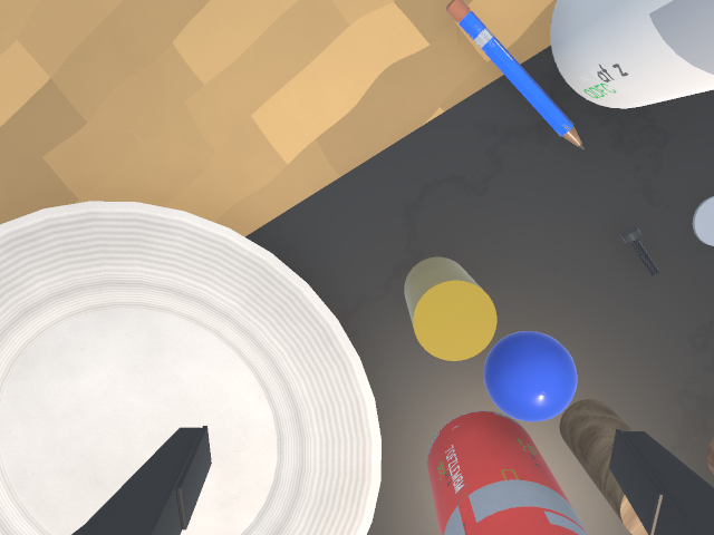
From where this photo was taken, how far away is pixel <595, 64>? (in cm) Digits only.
21.0
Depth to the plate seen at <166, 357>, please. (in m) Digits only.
0.270
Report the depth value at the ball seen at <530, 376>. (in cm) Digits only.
23.2
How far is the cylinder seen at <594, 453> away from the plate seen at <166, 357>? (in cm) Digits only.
19.7
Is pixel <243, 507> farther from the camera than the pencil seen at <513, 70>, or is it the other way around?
pixel <243, 507>
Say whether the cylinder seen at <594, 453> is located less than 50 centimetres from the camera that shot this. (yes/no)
Yes
